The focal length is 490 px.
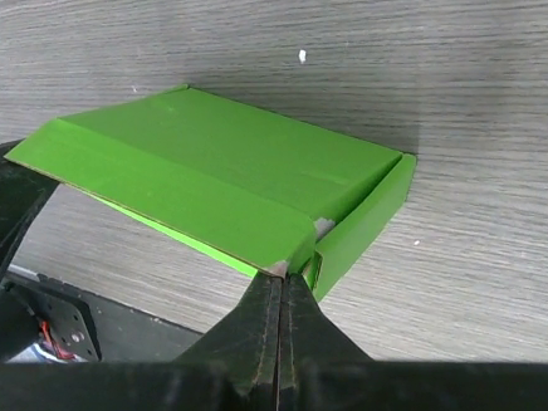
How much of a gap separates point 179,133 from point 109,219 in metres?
0.185

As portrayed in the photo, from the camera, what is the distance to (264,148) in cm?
19.0

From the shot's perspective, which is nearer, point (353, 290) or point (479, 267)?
point (479, 267)

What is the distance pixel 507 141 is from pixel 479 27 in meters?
0.042

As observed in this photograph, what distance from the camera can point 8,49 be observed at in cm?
33.5

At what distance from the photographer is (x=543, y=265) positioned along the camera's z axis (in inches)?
7.53

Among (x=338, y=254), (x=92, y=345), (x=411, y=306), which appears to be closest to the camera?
(x=338, y=254)

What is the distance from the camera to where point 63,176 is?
0.170 metres

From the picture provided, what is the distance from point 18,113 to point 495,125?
0.325 m

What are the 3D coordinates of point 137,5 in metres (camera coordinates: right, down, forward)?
(-0.069, -0.101, 0.254)

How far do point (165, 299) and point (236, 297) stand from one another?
0.075 m

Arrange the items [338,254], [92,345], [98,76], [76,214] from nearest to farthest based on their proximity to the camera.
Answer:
[338,254], [98,76], [76,214], [92,345]

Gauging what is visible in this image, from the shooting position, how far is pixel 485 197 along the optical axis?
0.193 meters

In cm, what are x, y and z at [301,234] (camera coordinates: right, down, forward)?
(0.8, 0.8, 13.9)

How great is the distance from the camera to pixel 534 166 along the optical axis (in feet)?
0.583

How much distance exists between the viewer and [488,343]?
0.221 m

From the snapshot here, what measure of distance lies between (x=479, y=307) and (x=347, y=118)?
0.103 metres

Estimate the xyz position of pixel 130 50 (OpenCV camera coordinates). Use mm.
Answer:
(-78, -84, 271)

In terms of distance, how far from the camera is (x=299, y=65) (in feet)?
0.708

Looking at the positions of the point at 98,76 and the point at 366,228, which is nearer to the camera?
the point at 366,228

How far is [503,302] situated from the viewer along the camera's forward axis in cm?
20.8

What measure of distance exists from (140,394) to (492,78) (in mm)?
175

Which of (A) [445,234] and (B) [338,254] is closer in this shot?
(B) [338,254]
